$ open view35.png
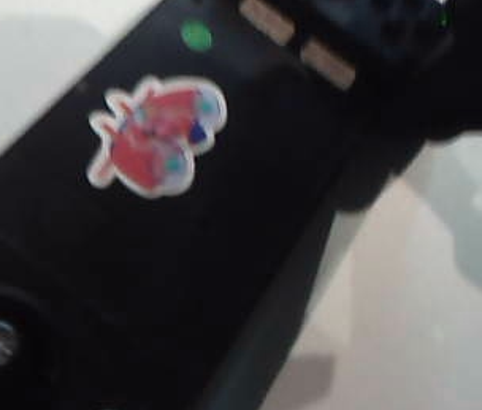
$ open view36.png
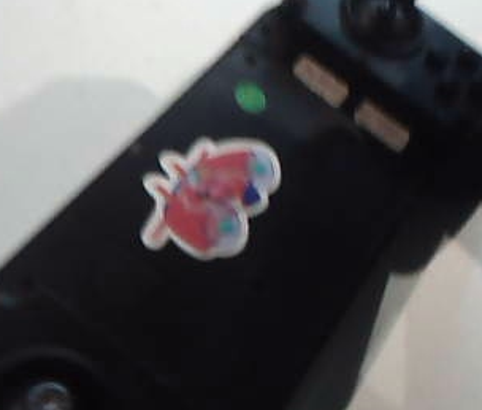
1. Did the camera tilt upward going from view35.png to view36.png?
Yes.
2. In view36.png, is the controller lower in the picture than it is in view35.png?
Yes.
